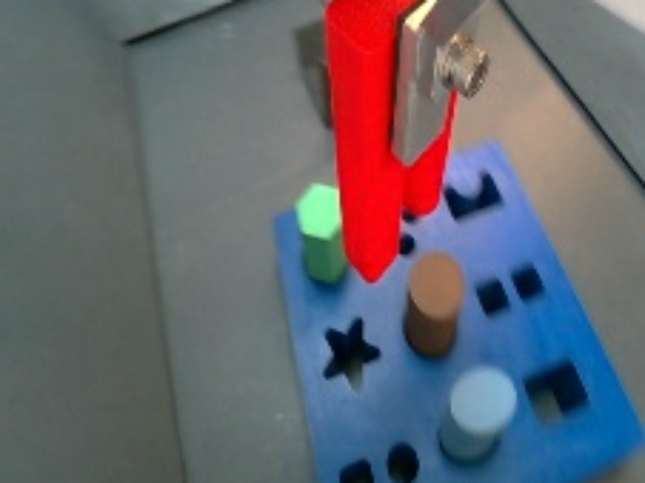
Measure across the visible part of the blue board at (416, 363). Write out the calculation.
Actual size ≈ 22.6 cm
Endpoints: (307, 402), (582, 306)
Size in pixels = sqrt((582 - 307)^2 + (402 - 306)^2) = 291 px
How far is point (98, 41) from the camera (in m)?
0.553
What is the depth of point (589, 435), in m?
0.316
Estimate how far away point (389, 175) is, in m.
0.152
